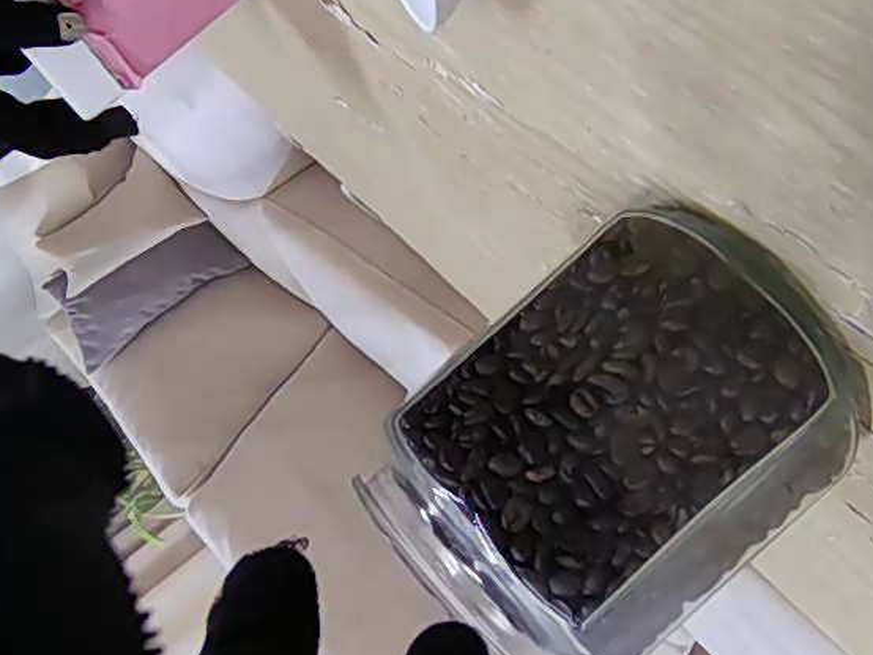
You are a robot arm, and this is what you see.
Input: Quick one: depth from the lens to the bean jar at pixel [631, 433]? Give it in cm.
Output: 24.9 centimetres
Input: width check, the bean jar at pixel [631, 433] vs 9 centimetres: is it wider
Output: Yes
